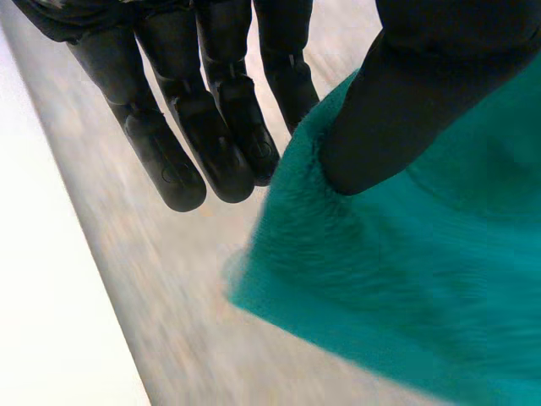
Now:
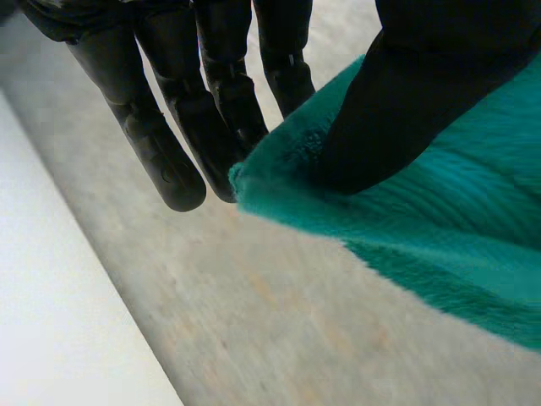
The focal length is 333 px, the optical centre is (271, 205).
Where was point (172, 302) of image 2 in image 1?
[117, 205]
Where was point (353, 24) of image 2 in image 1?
out of view
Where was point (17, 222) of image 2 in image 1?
out of view
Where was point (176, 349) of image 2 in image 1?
[111, 248]
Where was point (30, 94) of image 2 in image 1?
out of view
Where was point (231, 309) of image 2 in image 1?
[170, 221]
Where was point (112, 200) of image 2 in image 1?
[76, 97]
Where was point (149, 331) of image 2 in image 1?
[89, 227]
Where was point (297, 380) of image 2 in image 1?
[216, 293]
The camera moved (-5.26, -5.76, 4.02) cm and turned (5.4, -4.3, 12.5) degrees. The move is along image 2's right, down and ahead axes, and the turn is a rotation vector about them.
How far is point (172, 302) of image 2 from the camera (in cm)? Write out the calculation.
Same point in image 1: (117, 205)
Lens distortion: small
With the camera's turn undone = (117, 205) rotated by (-5.4, 4.3, -12.5) degrees = (152, 266)
Parallax in y = 266 − 302 = -36 px
Pixels from centre = 266 − 205 = 61 px
Depth = (focal length × move down − pixels from centre × move ahead) ÷ parallax = (333 × (-5.76) − 61 × 4.02) ÷ (-36) = (-1918.08 − 245.22) ÷ (-36) = -2163.3 ÷ (-36) = 60.1 cm
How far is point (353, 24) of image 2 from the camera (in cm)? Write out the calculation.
Same point in image 1: out of view, so can't triangulate
Estimated depth ≈ 71.5 cm
